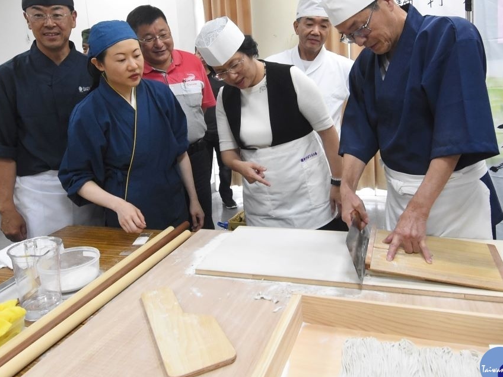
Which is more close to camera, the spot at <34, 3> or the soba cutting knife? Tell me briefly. Looks like the soba cutting knife.
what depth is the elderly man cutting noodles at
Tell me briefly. Somewhere near 1.61 m.
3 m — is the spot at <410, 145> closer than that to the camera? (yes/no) Yes.
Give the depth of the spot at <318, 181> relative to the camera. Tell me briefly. Looks like 2.13 m.
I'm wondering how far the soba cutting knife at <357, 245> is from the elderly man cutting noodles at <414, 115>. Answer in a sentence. That's roughly 0.46 m.
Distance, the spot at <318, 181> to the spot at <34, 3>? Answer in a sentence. My estimate is 1.35 m.
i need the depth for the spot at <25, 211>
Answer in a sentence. I'd estimate 2.20 m.
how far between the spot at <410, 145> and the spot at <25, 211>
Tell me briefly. 1.66 m or so.
